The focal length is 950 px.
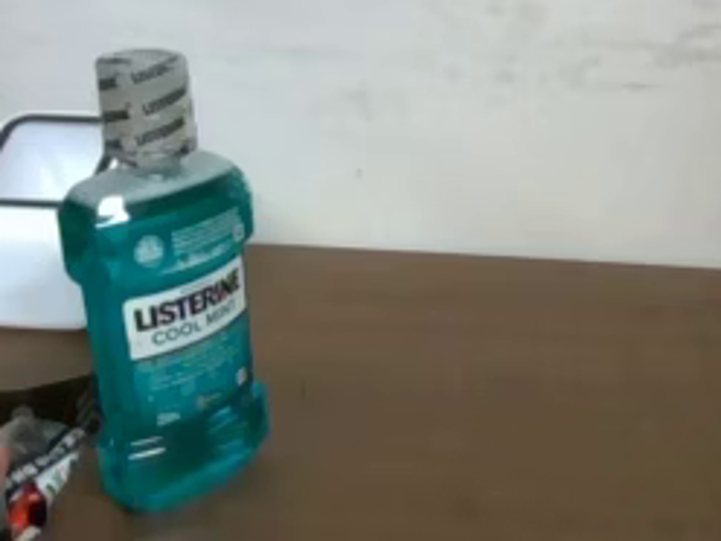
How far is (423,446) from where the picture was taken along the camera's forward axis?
1.397 feet

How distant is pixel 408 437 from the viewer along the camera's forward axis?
16.97 inches

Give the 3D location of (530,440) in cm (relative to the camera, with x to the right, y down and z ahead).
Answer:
(7.9, 7.9, 43.0)

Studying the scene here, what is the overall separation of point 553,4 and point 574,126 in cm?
7.4

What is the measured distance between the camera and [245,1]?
0.590 metres

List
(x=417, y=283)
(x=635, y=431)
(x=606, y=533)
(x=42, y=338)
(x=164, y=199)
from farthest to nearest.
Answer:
(x=417, y=283), (x=42, y=338), (x=635, y=431), (x=606, y=533), (x=164, y=199)

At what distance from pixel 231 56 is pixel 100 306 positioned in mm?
296

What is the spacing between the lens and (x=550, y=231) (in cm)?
62.2

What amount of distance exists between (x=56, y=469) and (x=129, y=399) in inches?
2.27

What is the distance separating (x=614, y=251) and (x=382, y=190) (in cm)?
15.9

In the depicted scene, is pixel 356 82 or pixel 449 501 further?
pixel 356 82

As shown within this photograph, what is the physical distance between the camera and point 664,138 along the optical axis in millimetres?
588

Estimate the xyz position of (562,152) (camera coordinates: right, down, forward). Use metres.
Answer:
(0.128, -0.073, 0.600)

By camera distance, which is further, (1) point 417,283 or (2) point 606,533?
(1) point 417,283

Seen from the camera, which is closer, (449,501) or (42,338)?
(449,501)

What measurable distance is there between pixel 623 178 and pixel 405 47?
0.524ft

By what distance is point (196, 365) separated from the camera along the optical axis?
368mm

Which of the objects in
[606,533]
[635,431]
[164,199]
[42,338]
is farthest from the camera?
[42,338]

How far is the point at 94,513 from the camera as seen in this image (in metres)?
0.383

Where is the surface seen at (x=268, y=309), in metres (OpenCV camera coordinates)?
(-0.053, 0.024, 0.554)

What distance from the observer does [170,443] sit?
14.66 inches

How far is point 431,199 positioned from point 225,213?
11.27 inches

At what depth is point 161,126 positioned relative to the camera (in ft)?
1.105
